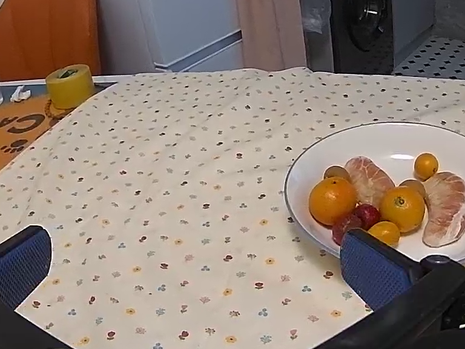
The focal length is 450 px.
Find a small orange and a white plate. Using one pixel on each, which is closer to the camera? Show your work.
Small orange: pixel (333, 197), depth ~ 36.4 cm
White plate: pixel (393, 145), depth ~ 43.2 cm
Depths: 36.4 < 43.2
Answer: small orange
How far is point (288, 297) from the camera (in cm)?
32.7
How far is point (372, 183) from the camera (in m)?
0.39
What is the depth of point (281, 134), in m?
0.54
